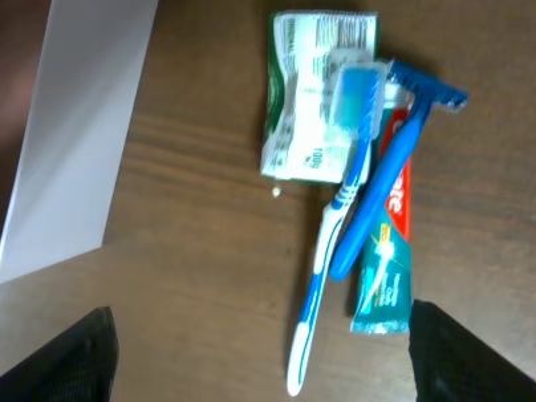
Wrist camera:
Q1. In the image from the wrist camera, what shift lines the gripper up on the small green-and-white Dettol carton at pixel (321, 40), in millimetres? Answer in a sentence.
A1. For the TCP to aim directly at the small green-and-white Dettol carton, the required in-plane correction is 35mm right and 41mm up.

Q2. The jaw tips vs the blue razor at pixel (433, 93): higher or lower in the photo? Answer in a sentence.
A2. The jaw tips are lower in the photo.

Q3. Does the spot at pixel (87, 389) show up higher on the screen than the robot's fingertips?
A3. No.

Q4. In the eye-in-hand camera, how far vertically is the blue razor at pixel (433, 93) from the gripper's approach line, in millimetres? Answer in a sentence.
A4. Aligning the fingers with the blue razor at pixel (433, 93), as seen in the wrist camera, takes a vertical move of 19mm up.

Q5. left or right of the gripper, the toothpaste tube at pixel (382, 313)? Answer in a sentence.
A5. Measured against the claw, the toothpaste tube at pixel (382, 313) lies right.

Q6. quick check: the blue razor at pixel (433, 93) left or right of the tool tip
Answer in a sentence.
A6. Horizontally, the blue razor at pixel (433, 93) is offset from the gripper to the right.

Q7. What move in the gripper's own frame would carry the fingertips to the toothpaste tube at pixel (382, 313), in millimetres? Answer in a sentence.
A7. In the gripper's own frame, the offset from the fingertips to the toothpaste tube at pixel (382, 313) is 71mm right, 96mm down and 109mm forward.

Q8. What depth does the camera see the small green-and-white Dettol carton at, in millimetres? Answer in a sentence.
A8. The small green-and-white Dettol carton sits 219mm from the camera.

